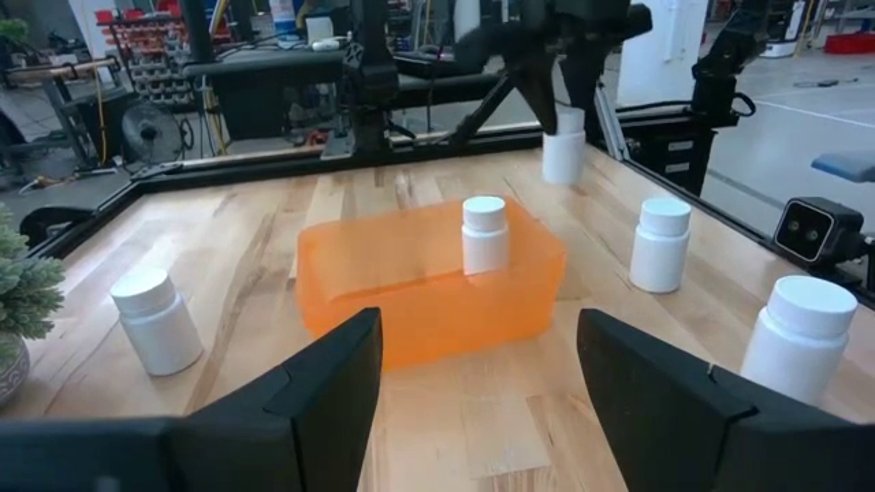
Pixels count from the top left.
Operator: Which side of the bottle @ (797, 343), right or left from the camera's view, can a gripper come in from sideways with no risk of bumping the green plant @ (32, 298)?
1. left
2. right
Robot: 2.
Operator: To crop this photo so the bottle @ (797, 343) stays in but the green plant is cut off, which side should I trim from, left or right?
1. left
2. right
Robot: 1.
